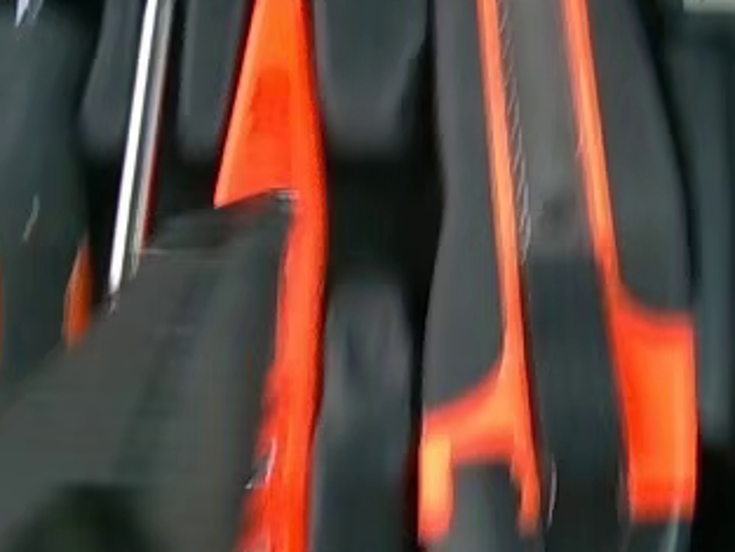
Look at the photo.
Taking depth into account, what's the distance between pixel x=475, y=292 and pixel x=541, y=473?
roughly 2.7 cm

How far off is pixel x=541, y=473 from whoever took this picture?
roughly 12.5 cm

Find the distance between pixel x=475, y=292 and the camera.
roughly 13.4 cm

